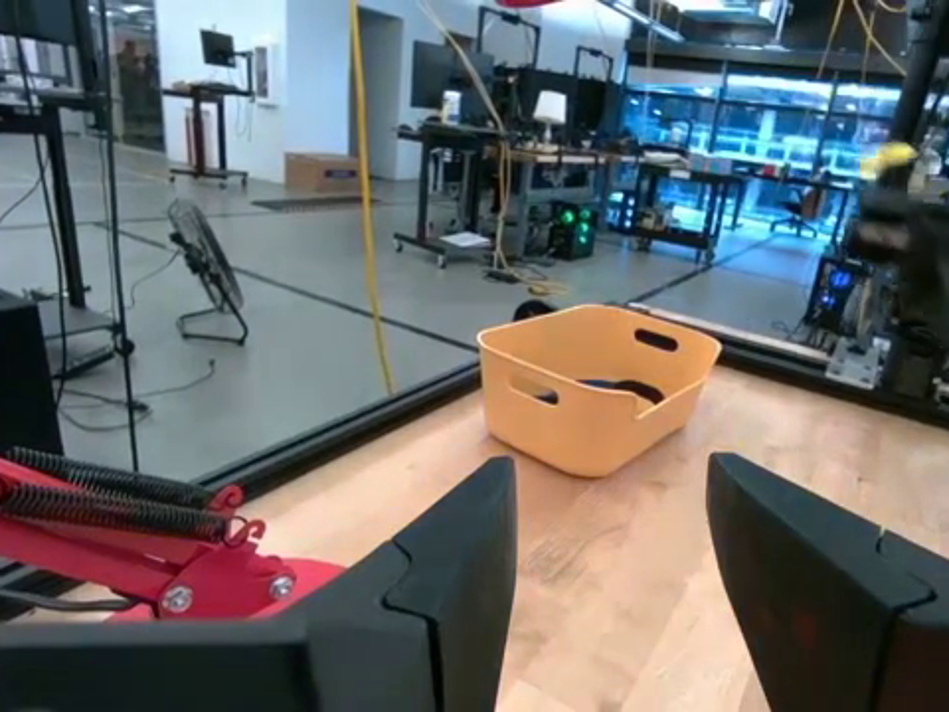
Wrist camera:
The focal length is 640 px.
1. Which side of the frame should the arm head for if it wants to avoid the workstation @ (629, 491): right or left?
left
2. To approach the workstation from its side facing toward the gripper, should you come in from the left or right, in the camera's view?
left
